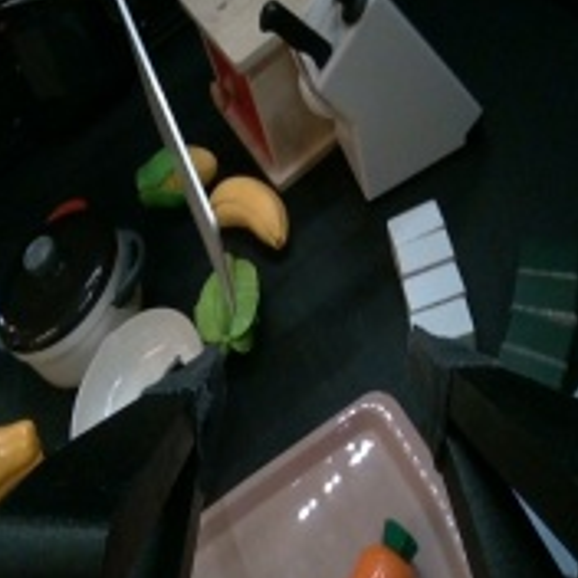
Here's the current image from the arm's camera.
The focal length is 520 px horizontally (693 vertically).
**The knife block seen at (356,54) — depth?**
approx. 36.5 cm

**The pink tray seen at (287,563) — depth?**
approx. 31.9 cm

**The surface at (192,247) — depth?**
approx. 48.7 cm

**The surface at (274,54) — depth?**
approx. 42.2 cm

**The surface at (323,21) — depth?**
approx. 37.9 cm

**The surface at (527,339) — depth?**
approx. 30.4 cm

